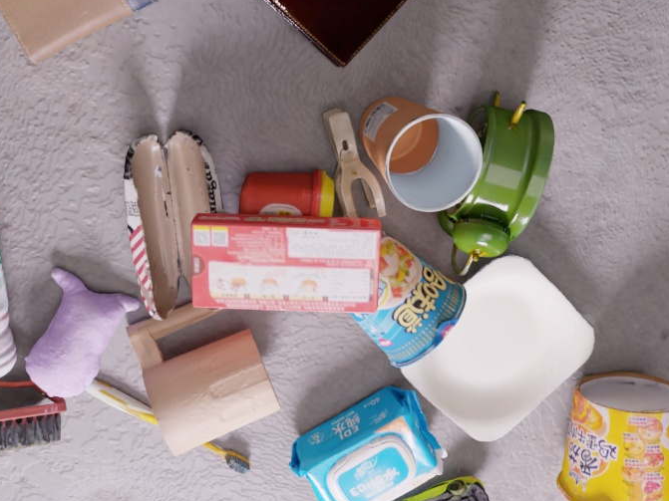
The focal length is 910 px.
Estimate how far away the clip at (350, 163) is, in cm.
81.4
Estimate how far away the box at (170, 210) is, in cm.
77.6
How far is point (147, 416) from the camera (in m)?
0.858
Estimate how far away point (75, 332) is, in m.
0.783
